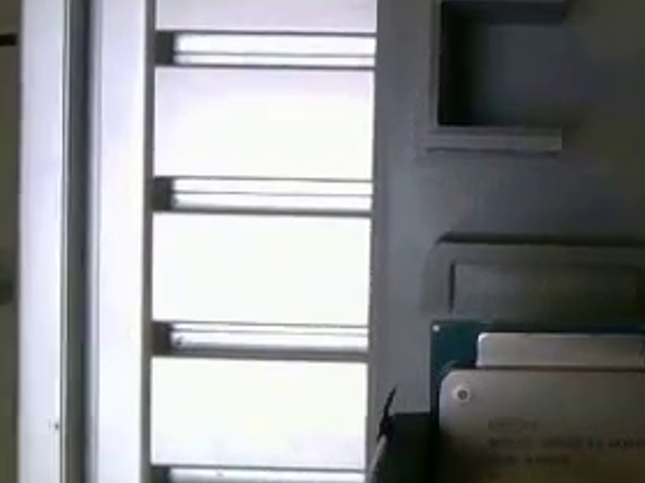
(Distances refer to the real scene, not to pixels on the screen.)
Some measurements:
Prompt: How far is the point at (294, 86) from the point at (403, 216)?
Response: Around 5 cm

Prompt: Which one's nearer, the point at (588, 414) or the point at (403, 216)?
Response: The point at (588, 414)

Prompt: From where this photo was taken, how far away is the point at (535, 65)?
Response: Around 23 cm

